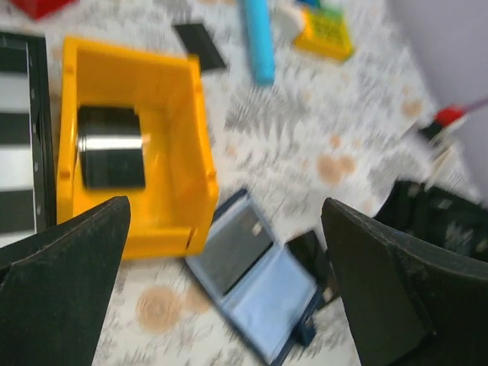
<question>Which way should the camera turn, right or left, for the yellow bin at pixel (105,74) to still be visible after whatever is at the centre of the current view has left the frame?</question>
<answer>left</answer>
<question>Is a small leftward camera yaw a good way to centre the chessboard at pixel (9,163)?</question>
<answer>yes</answer>
